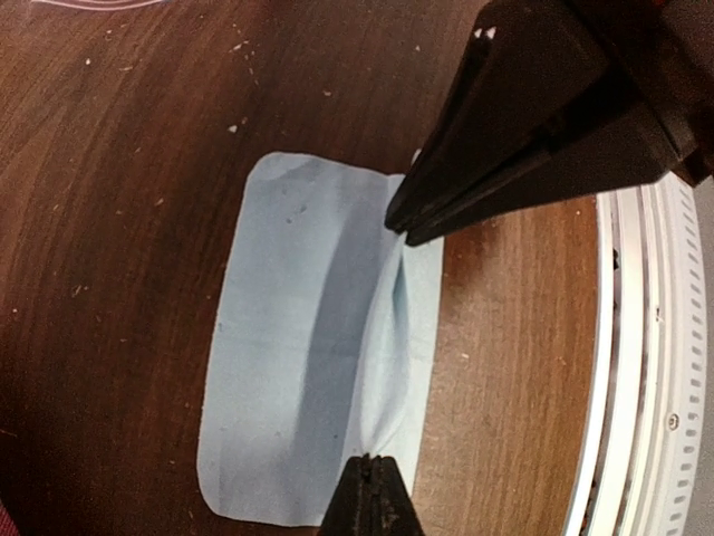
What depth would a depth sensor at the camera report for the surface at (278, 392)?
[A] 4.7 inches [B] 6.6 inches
[A] 4.7 inches

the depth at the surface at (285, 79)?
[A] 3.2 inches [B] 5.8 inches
[B] 5.8 inches

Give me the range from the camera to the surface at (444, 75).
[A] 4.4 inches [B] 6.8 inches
[B] 6.8 inches

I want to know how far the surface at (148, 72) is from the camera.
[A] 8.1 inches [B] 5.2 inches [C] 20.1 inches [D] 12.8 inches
[B] 5.2 inches

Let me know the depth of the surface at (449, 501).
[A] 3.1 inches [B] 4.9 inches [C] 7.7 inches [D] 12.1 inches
[B] 4.9 inches

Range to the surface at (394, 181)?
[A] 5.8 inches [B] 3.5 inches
[A] 5.8 inches

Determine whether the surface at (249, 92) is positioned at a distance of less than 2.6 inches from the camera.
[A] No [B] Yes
[A] No

